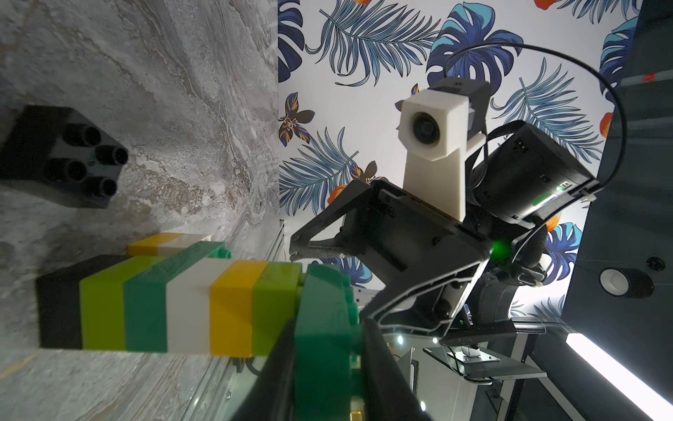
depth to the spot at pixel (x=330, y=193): 69.5 cm
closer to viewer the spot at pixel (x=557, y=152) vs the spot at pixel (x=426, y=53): the spot at pixel (x=557, y=152)
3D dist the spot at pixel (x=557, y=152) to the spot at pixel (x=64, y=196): 31.2 cm
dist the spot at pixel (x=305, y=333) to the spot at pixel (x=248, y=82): 35.8 cm
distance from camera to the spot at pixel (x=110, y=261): 12.1 cm
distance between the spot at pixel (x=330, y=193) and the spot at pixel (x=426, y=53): 43.3 cm
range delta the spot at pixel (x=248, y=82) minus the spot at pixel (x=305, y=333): 27.7 cm
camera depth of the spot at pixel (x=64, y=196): 10.8 cm
